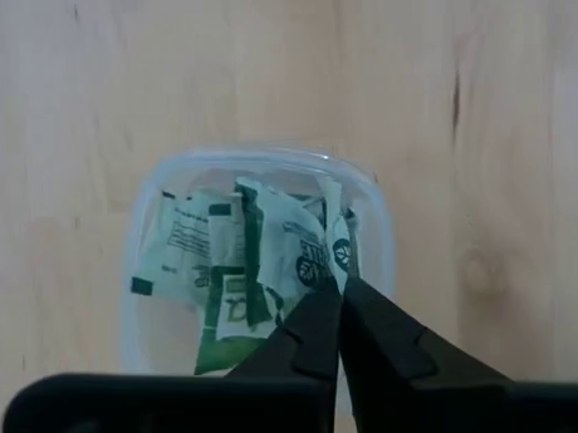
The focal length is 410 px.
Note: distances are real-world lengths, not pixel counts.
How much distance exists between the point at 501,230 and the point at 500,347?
53 millimetres

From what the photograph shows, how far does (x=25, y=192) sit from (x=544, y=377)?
0.802 feet

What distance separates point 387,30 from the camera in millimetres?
177

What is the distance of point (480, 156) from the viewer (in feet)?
0.593

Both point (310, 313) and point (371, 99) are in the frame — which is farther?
point (371, 99)

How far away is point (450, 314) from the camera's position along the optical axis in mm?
181

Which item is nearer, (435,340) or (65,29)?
(435,340)

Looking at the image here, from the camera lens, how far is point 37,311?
0.563ft

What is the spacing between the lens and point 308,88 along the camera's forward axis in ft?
0.578

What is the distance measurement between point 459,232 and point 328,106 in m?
0.081

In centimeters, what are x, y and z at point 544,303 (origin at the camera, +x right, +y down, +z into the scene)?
(11.7, 4.0, 18.3)

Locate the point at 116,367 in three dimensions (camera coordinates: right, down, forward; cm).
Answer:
(-7.5, 6.5, 17.4)

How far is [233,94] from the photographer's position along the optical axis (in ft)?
0.572

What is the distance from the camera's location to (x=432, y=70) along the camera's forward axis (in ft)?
0.586

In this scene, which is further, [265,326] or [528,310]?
[528,310]

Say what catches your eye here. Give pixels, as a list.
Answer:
- clear plastic cup [148,232]

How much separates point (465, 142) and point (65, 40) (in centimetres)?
17.7

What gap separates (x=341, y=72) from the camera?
0.580ft
